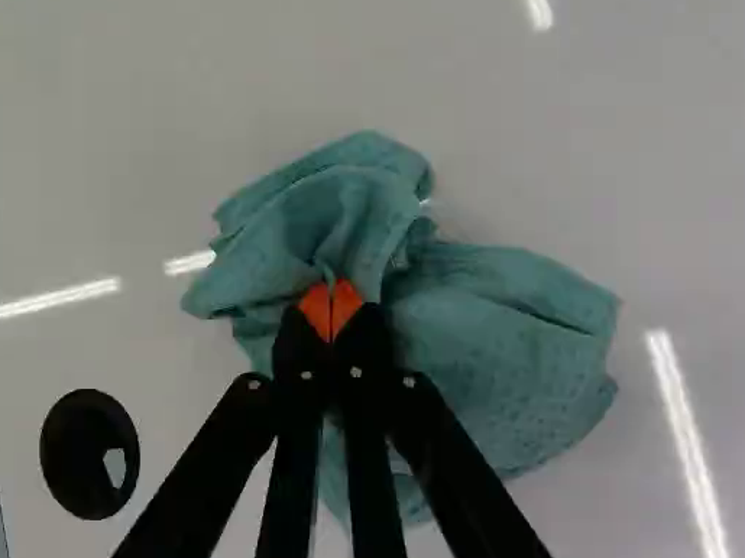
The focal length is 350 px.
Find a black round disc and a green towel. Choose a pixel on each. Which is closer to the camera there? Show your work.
Black round disc: pixel (88, 438), depth ≈ 23.8 cm
Green towel: pixel (504, 325), depth ≈ 15.4 cm
Comparison: 15.4 < 23.8
Closer to the camera: green towel
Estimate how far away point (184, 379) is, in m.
0.226
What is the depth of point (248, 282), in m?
0.166
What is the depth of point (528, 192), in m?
0.197
